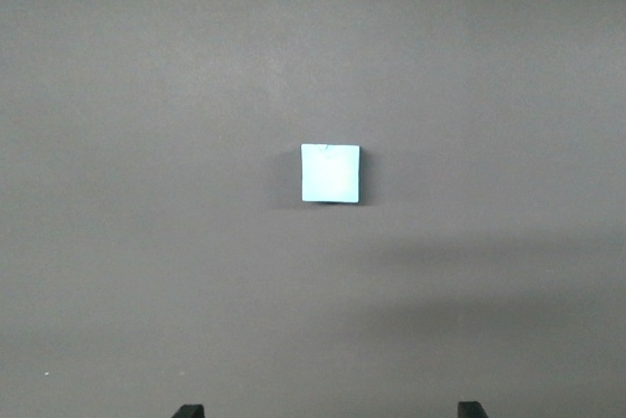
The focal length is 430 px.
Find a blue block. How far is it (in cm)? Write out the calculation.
Pixel: (330, 167)
Edge pixels: (302, 173), (358, 173)
Size in the image = 358 - 302 = 56 px
Physical size ≈ 6.0 cm
Depth = focal length × physical size / size in the image = 430 × 6.0 / 56 = 46.1 cm
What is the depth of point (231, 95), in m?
0.489
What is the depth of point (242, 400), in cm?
59.7
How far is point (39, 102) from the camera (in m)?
0.491
